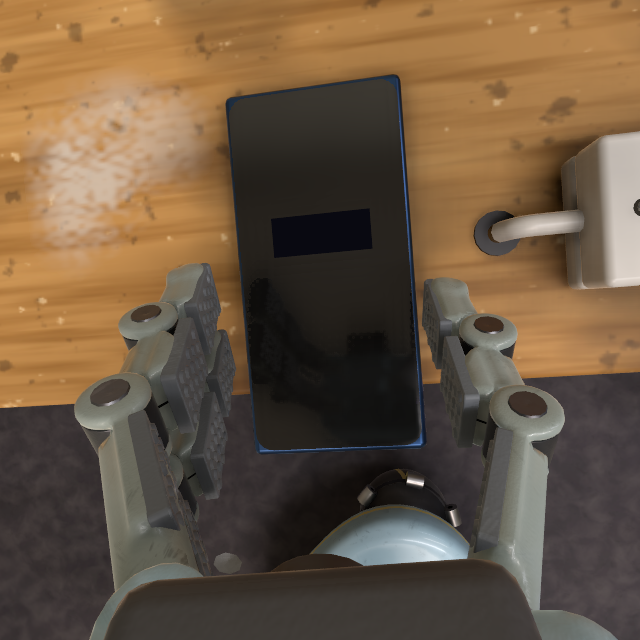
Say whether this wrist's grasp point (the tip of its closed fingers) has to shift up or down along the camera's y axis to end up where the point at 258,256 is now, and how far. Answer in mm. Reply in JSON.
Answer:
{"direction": "up", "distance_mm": 27}

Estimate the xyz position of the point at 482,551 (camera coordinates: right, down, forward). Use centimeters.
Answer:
(2.8, 3.9, 7.5)

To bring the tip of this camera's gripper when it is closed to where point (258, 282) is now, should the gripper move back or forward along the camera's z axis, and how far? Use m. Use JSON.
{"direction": "forward", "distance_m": 0.035}

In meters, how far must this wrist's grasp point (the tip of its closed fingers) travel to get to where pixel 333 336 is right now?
0.03

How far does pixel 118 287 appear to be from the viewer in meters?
0.20

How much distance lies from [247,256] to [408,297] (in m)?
0.07

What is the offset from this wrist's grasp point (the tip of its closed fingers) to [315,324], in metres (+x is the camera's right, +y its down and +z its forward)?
(-0.003, 0.001, 0.033)

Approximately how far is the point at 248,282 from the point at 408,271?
0.214ft

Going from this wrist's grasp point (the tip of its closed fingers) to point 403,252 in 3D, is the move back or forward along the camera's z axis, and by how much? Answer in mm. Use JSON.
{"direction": "forward", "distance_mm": 28}

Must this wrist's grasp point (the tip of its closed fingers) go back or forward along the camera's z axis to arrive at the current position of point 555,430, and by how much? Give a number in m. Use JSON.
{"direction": "back", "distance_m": 0.056}

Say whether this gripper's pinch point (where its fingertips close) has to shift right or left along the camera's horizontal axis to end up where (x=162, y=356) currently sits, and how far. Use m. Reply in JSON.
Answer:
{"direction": "left", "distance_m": 0.037}

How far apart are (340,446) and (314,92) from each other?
0.14 meters

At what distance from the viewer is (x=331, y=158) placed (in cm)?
17.6

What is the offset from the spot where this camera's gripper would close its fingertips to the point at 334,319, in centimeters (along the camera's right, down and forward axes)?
(0.5, -0.1, 3.2)

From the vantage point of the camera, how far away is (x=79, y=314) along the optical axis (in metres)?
0.20

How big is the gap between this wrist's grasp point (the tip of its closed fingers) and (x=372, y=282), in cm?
3.9

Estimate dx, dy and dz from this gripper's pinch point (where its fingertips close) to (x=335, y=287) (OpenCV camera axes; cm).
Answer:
(0.5, -1.4, 3.2)

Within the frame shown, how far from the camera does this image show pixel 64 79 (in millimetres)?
197

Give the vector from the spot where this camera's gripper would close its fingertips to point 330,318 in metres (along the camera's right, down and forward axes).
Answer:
(0.003, -0.001, 0.033)

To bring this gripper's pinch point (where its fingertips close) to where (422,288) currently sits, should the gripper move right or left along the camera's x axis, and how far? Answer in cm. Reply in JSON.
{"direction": "right", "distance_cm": 4.1}
